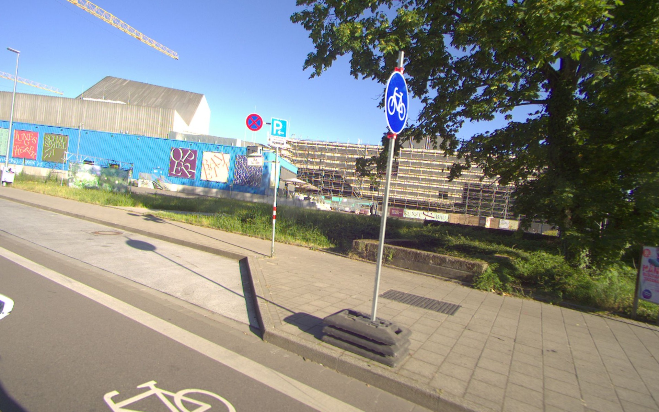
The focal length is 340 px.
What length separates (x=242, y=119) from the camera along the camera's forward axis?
7.95 m

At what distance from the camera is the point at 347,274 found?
7114 mm

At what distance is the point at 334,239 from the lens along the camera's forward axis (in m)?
11.3

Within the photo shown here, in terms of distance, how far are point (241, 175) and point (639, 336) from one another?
51.0 meters

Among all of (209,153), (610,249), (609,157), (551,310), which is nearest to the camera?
(551,310)

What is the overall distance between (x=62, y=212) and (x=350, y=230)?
11299 mm

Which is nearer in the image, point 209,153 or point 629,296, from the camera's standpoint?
point 629,296

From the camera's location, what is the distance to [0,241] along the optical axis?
7.50m

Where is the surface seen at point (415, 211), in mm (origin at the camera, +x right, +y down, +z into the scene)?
(19895, -802, 79690)

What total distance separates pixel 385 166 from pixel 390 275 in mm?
3303

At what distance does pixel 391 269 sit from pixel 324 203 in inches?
2563

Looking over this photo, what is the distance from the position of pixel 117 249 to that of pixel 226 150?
46.7 metres

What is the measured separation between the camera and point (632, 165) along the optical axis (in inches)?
292

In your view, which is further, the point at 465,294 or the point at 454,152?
the point at 454,152

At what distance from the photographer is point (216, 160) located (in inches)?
2060

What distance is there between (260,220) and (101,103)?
271ft

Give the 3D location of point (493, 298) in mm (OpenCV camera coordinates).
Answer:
(3048, 1497, 6360)

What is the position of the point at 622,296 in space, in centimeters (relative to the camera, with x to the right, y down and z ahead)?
(553, 149, 643)

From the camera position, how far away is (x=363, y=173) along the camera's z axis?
384 inches

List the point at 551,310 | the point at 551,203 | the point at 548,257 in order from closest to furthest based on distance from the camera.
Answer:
1. the point at 551,310
2. the point at 551,203
3. the point at 548,257

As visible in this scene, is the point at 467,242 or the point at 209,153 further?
the point at 209,153

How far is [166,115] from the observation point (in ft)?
241

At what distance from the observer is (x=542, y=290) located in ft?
23.3
